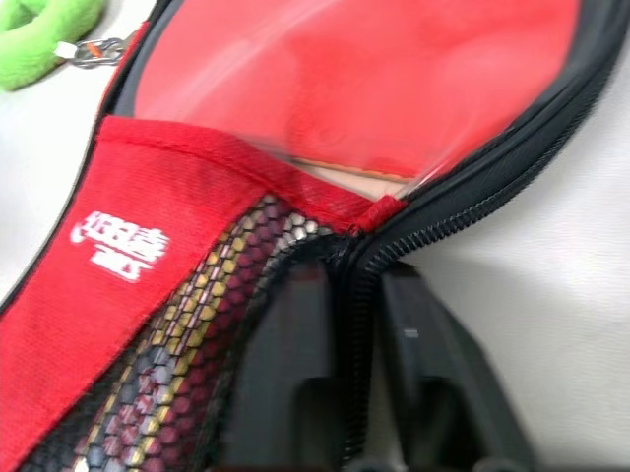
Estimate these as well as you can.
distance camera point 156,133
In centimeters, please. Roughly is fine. 11 cm
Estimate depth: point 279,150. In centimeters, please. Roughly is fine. 11 cm
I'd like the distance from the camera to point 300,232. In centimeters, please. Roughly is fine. 9 cm
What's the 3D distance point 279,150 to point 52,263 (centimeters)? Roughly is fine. 7 cm
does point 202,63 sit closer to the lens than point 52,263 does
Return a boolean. False
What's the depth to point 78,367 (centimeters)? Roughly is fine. 9 cm
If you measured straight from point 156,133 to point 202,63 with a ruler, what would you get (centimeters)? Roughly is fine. 4 cm
